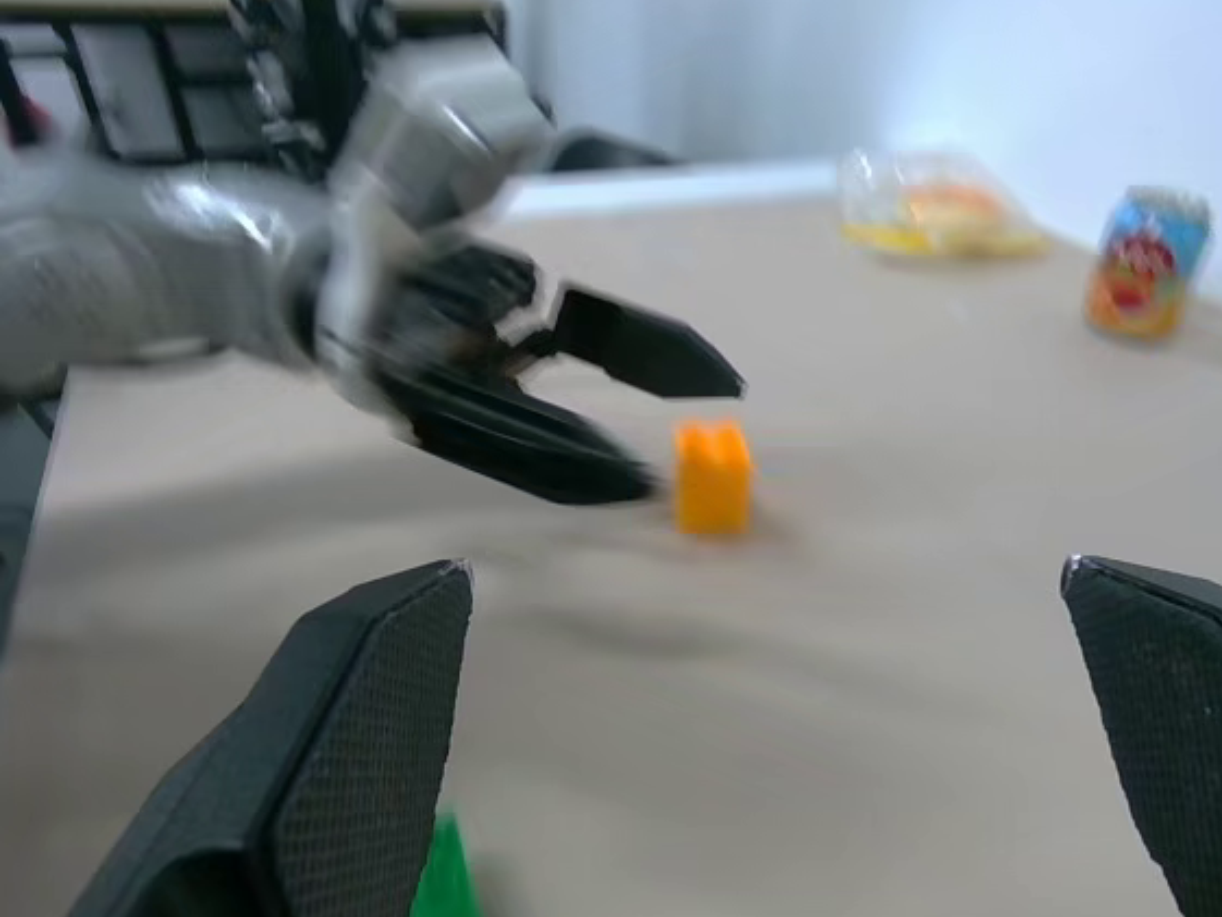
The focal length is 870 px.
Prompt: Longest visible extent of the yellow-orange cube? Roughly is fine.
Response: 46 mm.

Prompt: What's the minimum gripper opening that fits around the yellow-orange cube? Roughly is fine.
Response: 31 mm.

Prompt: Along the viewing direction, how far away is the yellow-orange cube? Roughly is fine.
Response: 351 mm.

